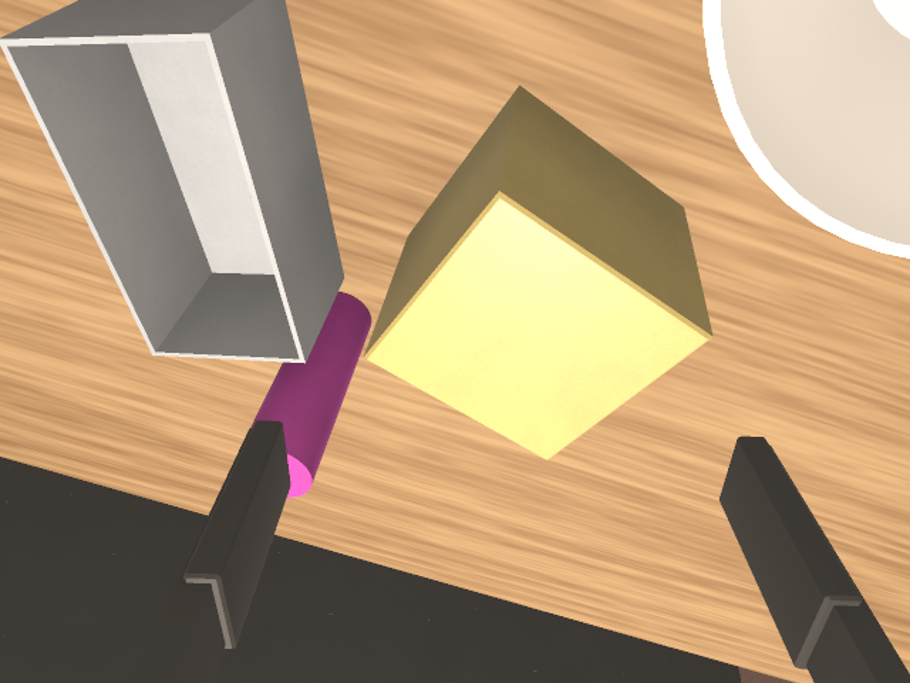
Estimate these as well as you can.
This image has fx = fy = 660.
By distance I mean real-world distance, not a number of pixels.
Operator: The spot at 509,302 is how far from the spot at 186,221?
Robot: 12.6cm
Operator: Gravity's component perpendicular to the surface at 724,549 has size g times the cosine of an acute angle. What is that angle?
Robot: 0°
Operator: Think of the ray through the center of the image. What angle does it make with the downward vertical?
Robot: 42°
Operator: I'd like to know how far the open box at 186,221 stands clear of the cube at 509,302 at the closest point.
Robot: 2.5cm
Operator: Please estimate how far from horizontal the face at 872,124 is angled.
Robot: 45°
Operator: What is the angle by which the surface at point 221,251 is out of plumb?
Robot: 90°
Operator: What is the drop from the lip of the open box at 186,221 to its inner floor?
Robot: 4.3cm
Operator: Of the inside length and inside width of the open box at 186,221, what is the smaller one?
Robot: 4.7cm
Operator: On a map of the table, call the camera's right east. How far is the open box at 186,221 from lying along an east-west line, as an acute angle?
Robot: 86°
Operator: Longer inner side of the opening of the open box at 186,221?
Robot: 9.1cm
